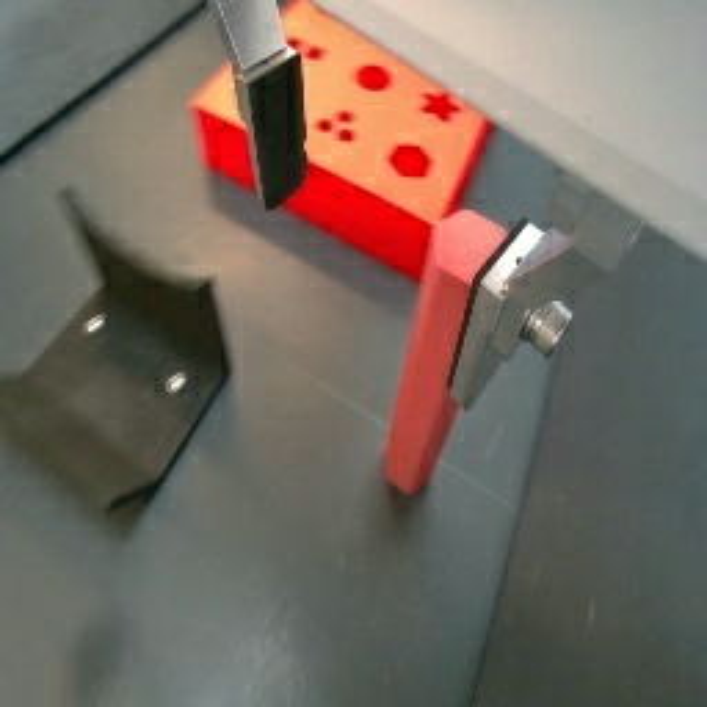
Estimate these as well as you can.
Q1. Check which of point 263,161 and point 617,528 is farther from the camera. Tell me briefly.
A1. I think point 617,528.

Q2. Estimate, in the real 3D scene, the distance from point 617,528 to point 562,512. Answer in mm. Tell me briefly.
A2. Somewhere around 31 millimetres.

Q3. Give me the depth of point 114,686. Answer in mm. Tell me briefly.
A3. It's about 226 millimetres away.

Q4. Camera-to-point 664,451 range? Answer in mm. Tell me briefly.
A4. Its depth is about 230 millimetres.

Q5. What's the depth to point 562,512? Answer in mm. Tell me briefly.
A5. Depth: 251 millimetres.

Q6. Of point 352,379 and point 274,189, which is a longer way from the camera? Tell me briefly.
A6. Probably point 352,379.

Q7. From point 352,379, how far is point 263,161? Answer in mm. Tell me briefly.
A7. That's roughly 176 millimetres.

